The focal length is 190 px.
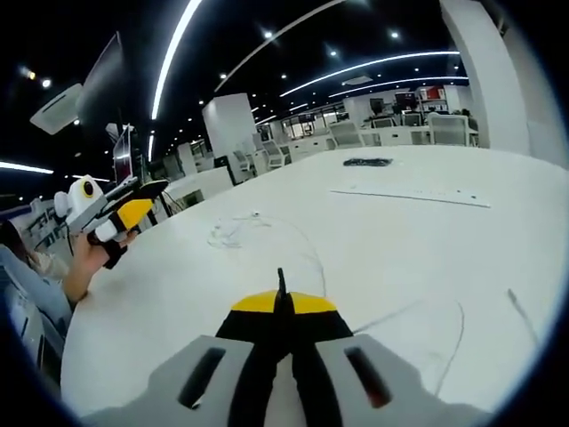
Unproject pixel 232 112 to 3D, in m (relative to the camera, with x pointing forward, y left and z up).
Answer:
(4.529, 1.429, 2.726)

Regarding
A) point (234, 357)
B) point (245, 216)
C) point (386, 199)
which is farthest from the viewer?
point (245, 216)

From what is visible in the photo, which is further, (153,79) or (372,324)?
(153,79)

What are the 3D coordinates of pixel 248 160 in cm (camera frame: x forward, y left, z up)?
(442.0, 87.6, 124.3)

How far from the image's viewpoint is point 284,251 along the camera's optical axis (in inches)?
8.75

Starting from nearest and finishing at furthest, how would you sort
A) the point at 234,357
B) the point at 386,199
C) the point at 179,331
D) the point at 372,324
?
the point at 234,357 < the point at 372,324 < the point at 179,331 < the point at 386,199

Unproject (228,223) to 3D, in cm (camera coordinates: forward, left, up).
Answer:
(36.2, 11.2, -2.5)

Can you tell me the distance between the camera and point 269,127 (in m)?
5.51

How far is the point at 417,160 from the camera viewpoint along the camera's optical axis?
1.427 ft

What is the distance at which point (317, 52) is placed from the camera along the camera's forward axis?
3.14 metres

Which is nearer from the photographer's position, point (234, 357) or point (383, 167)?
point (234, 357)

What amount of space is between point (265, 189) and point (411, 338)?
0.51 metres

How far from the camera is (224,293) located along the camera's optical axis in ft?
0.57

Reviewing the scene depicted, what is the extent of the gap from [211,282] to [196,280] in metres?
0.03

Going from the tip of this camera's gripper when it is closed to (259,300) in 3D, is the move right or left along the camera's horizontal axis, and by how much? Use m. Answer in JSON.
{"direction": "left", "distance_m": 0.026}

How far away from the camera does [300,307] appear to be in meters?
0.09

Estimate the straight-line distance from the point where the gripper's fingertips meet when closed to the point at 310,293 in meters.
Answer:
0.03

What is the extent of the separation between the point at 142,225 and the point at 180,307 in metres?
1.97

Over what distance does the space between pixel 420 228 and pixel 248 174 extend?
4726mm

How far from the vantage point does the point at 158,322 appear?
0.14 meters

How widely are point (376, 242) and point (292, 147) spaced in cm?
324.3

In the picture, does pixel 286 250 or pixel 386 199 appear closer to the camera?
pixel 286 250

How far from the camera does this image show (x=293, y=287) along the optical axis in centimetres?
16.1

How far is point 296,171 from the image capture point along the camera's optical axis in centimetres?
67.9

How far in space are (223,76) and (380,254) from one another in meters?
4.98

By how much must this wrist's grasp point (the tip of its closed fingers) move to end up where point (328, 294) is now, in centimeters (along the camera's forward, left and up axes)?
(1.5, -2.5, -1.4)

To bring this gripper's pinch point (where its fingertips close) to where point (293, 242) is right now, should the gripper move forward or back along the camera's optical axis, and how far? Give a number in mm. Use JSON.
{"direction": "forward", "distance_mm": 107}
